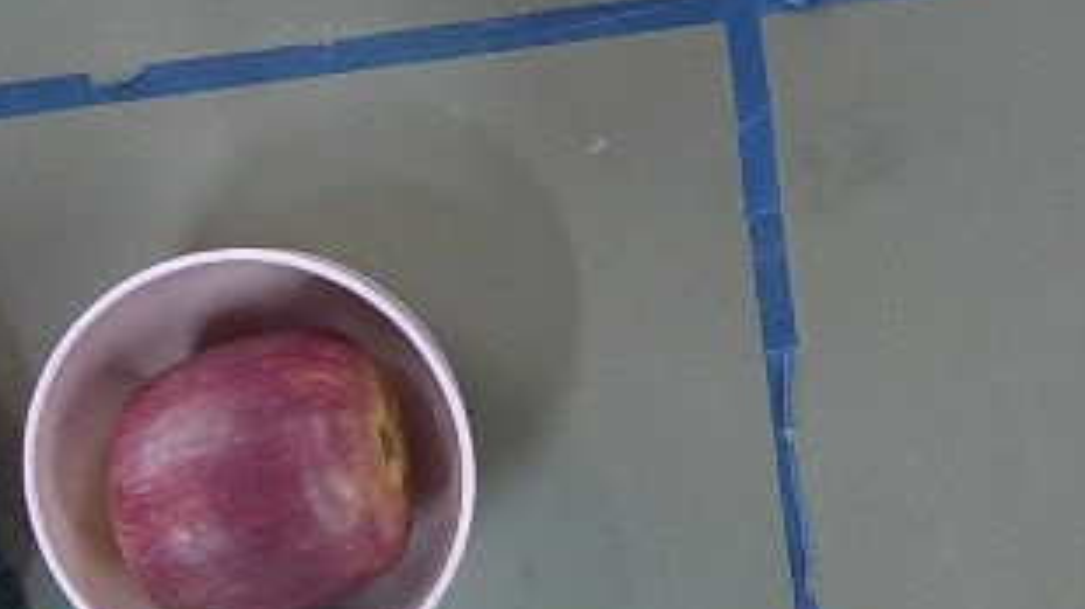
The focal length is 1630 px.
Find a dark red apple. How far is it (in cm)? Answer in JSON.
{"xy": [260, 460], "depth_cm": 40.4}
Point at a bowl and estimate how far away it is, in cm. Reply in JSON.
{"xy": [204, 299], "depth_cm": 44.7}
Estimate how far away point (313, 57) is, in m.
0.463
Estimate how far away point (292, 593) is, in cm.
41.1
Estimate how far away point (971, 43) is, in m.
0.450
